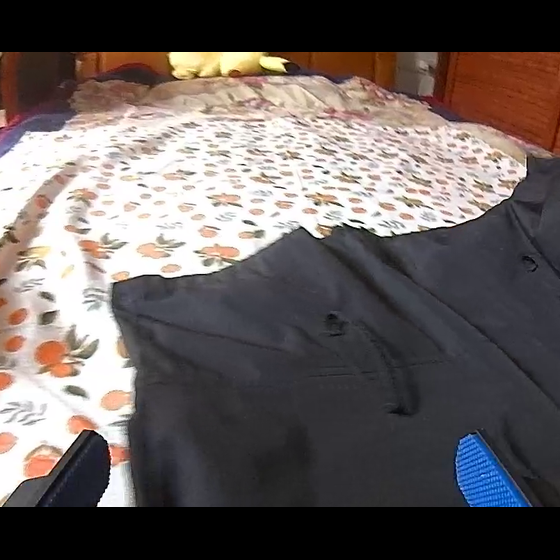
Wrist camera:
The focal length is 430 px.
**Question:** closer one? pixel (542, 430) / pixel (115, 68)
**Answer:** Pixel (542, 430).

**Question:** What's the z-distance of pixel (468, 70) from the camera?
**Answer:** 148.3 centimeters.

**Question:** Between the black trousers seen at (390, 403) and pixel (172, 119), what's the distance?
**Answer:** 110.6 centimeters.

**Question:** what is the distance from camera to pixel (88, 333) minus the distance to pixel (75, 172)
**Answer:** -29.7 centimeters.

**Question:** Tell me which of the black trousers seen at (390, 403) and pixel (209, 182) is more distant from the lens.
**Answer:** Pixel (209, 182).

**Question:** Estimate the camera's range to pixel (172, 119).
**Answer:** 111.7 centimeters.

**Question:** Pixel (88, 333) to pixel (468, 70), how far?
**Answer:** 174.0 centimeters.

